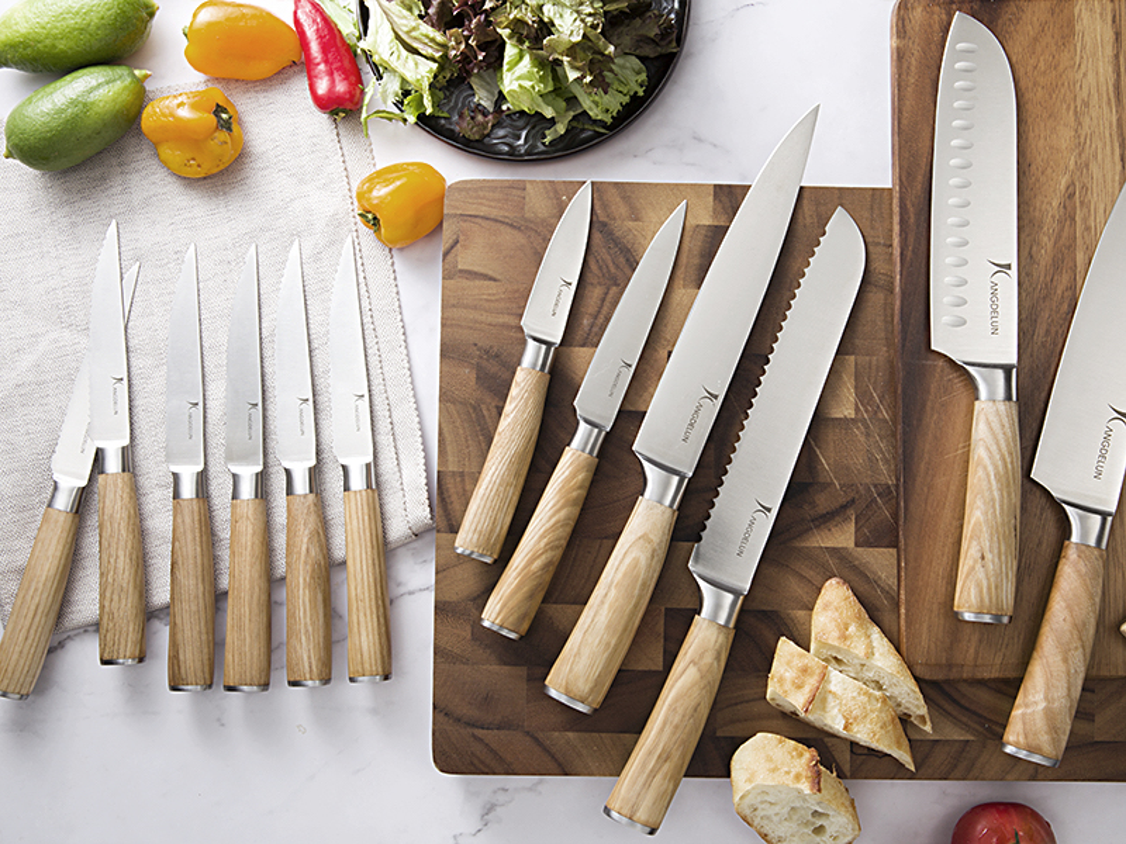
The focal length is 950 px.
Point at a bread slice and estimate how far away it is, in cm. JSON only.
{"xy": [863, 650], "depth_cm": 48.5}
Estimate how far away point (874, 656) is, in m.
0.486
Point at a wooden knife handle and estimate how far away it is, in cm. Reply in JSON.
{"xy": [1059, 657], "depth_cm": 46.8}
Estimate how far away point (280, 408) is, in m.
0.539
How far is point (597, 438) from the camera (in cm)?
50.4
